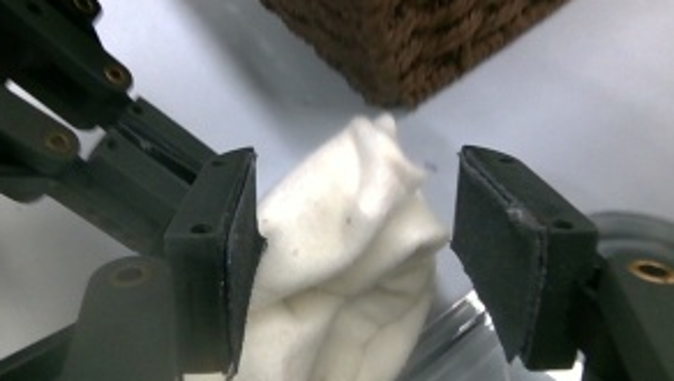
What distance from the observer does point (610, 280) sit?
6.7cm

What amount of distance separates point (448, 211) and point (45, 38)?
11.5cm

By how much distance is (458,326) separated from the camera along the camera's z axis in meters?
0.134

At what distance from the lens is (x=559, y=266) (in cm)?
7.0

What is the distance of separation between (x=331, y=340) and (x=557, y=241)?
0.156 feet

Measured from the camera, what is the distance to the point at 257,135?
0.182m

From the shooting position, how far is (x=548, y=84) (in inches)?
6.65

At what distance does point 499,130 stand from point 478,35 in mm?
33

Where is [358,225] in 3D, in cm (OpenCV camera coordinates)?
(0.4, 0.6, 9.2)

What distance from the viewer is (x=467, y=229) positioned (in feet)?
0.299

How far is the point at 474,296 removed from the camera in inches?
5.43

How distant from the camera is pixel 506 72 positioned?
6.87 inches

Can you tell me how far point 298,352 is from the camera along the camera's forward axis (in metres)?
0.091

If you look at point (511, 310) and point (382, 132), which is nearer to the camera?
point (511, 310)

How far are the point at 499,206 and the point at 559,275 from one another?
0.045 ft

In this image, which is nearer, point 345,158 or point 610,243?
point 345,158

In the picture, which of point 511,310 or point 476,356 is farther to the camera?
point 476,356

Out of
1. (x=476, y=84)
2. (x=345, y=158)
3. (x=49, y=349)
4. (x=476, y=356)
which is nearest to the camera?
(x=49, y=349)

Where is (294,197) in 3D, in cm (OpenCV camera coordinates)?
(-0.8, 0.1, 9.6)

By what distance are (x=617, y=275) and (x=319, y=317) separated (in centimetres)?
4.9

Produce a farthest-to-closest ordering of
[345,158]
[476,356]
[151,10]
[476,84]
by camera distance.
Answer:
[151,10] > [476,84] > [476,356] > [345,158]

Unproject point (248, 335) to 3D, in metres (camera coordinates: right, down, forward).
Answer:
(-0.016, 0.026, 0.092)

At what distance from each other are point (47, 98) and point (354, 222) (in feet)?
0.277
